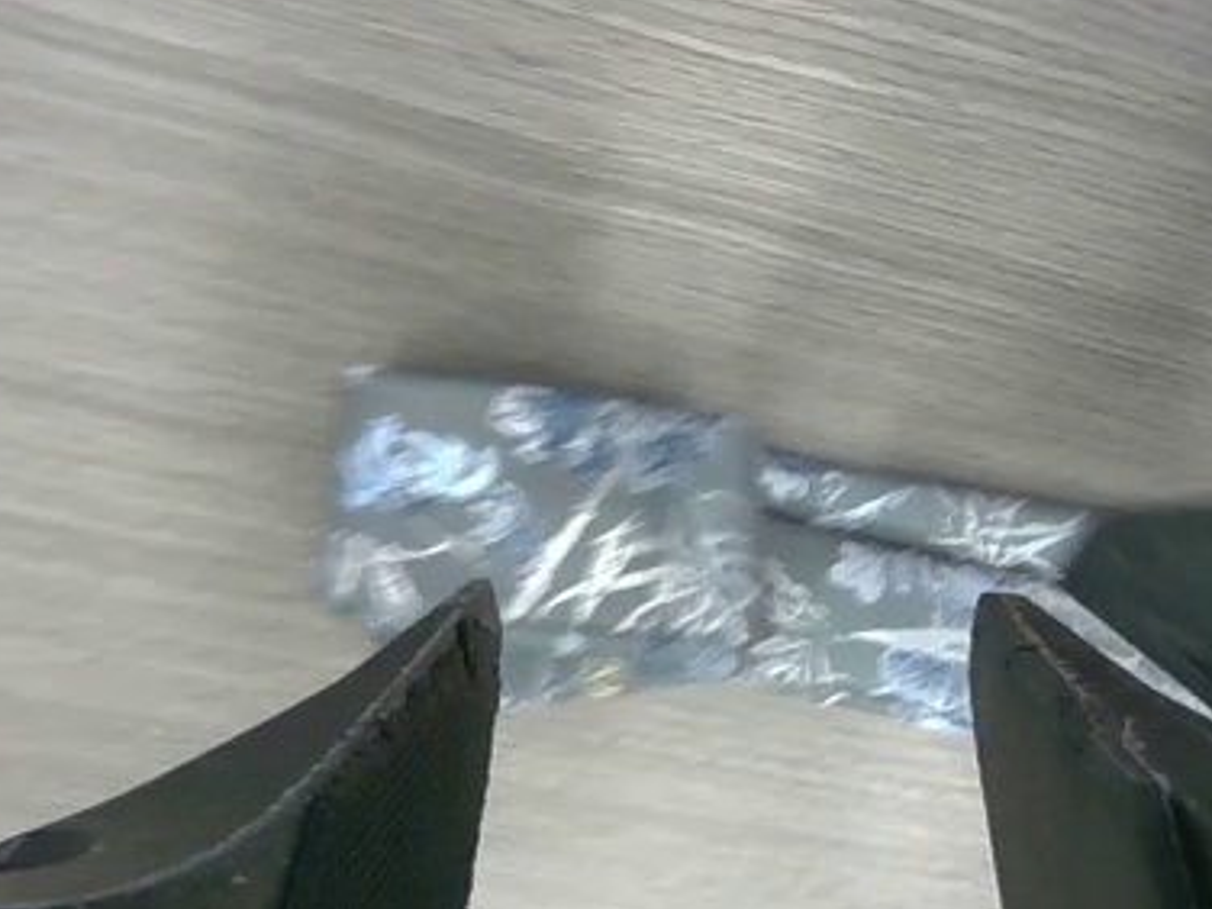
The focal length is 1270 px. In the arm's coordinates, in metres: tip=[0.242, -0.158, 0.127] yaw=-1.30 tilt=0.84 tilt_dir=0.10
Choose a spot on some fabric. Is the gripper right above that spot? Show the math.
Fabric: pixel (655, 546)
Where the gripper would land: (676, 557)
Offset right in the picture ≈ -0.004 m
Offset up in the picture ≈ 0.002 m
Picture right, in the arm's axes = (cos(yaw), sin(yaw)) = (cos(-1.30), sin(-1.30)) = (0.267, -0.964)
Picture up, in the arm's axes = (-sin(yaw), cos(yaw)) = (0.964, 0.267)
Move = offset right × picture right + offset up × picture up = -0.004 × (0.267, -0.964) + 0.002 × (0.964, 0.267) = (0.001, 0.004) m
Target = tip + move = (0.242, -0.158) + (0.001, 0.004) = (0.243, -0.154) m
Length of the move = √(0.001² + 0.004²) = 0.004 m
Lined up (within 0.02 m)? 0.004 < 0.02, so yes
